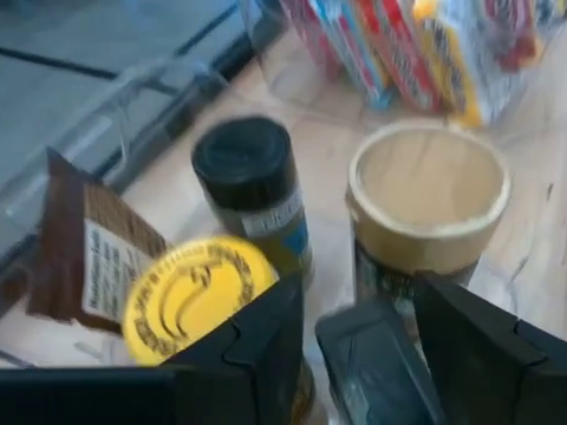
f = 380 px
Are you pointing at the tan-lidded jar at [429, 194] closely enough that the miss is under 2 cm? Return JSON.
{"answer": false}
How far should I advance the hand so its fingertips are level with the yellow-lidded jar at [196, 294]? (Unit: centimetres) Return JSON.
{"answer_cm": 0.8}
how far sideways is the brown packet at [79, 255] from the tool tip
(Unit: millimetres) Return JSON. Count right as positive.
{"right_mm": -99}
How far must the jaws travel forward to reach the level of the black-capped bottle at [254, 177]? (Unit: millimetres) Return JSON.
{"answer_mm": 60}
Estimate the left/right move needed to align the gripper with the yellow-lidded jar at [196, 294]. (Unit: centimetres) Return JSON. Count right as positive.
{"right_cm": -5.2}
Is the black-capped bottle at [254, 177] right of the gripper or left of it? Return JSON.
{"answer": "left"}
